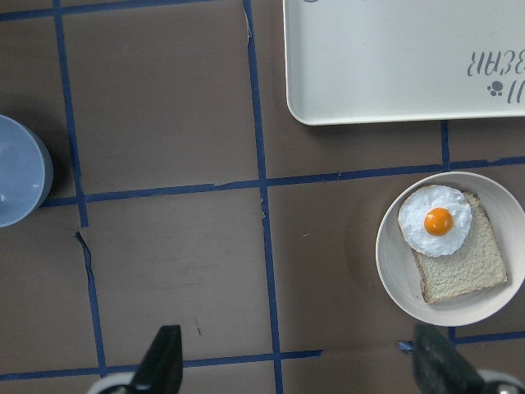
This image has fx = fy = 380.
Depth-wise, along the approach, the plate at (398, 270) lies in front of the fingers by 13.0 inches.
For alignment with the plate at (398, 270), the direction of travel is right.
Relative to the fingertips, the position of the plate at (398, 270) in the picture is higher.
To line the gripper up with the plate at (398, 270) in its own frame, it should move 6.3 inches right and 2.9 inches down.
